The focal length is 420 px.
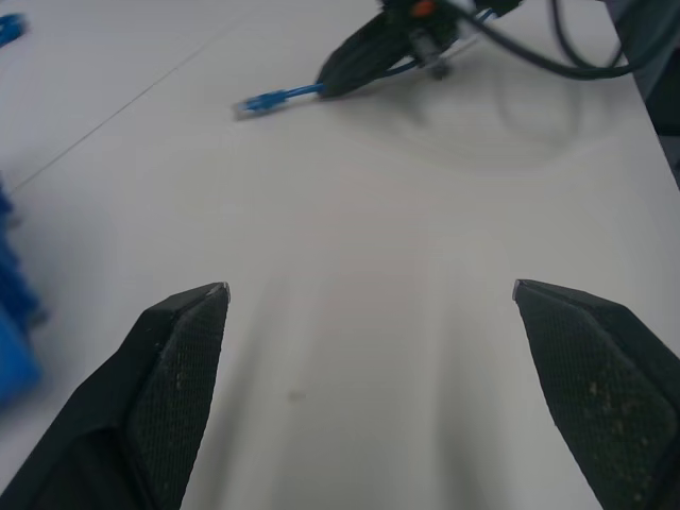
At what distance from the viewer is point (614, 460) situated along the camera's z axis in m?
0.066

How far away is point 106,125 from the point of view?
31.6cm

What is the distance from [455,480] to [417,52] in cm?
23.8

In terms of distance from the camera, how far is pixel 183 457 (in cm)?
7.2

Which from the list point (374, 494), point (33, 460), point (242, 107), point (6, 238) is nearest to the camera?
point (33, 460)

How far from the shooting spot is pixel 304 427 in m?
0.155

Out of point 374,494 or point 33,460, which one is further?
point 374,494

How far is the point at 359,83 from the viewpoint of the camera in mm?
286

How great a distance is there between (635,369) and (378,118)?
26.4cm

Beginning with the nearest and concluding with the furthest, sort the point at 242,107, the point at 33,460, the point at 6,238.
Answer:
1. the point at 33,460
2. the point at 6,238
3. the point at 242,107

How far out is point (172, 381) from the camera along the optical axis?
69 mm

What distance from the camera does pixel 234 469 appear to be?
14.6 centimetres

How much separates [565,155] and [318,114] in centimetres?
17.0

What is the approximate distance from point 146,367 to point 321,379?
0.369 feet

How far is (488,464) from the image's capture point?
0.465ft

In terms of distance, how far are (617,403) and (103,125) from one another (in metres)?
0.358

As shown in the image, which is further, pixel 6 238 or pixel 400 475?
pixel 6 238

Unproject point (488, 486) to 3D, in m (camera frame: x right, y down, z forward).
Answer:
(0.049, 0.076, 0.137)

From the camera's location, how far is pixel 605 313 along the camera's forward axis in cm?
7.3

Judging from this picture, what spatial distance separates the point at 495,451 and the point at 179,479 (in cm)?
11.4

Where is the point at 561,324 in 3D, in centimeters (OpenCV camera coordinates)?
(4.3, 1.3, 8.1)

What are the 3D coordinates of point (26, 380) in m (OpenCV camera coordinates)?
(-0.116, 0.046, 0.153)

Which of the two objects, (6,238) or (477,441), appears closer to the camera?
(477,441)
